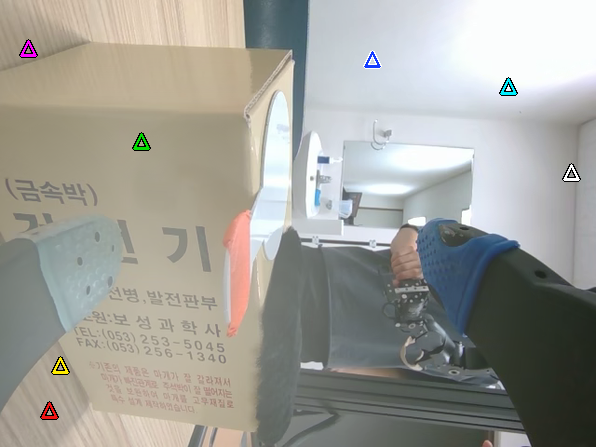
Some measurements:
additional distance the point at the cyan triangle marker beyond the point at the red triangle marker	183.1 centimetres
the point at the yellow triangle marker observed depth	17.7 centimetres
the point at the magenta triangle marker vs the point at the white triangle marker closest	the point at the magenta triangle marker
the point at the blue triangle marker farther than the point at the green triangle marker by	179.0 centimetres
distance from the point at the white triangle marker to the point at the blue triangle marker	158.1 centimetres
